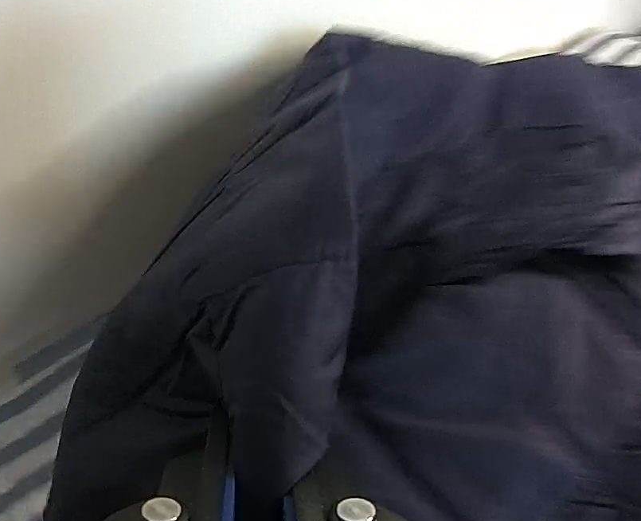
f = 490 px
1. what is the distance from camera to point (625, 73) minus the distance to point (401, 318)
No need to be exact.
around 117 millimeters
2. Compared to point (277, 436), how much farther from the lens is point (541, 333)? No need to be exact.
around 80 millimeters
3. point (79, 38) further than 130 millimeters from cam
yes
4. If you measured straight from point (541, 333) to point (124, 163) with a ruler, what would you get? No need to be exact.
around 225 millimeters
5. Identify the one closer to the camera: point (288, 348) or point (124, 163).
point (288, 348)
6. Length of the straight line joining point (79, 38) and point (625, 73)? No need to be exact.
around 361 millimeters
7. Could you tell me how far apart point (288, 348) and point (401, 318) really are? No need to be exact.
around 86 millimeters
